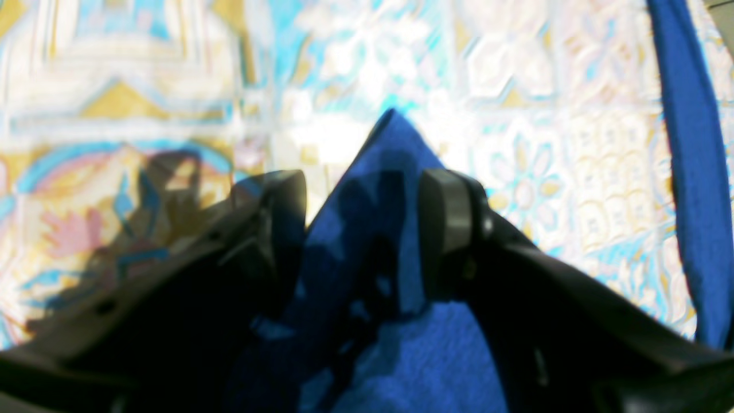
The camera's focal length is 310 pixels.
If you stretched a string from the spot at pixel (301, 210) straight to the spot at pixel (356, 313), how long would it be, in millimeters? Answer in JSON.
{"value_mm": 45}
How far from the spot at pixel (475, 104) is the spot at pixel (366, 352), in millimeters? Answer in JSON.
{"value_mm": 130}
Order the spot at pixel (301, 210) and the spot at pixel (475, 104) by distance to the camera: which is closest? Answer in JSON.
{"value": "spot at pixel (301, 210)"}
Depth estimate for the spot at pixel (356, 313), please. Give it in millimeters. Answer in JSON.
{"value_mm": 120}
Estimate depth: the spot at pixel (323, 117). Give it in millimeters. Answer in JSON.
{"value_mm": 126}
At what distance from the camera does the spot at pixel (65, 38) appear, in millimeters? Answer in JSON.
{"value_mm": 93}
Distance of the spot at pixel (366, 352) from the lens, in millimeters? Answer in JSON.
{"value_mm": 124}
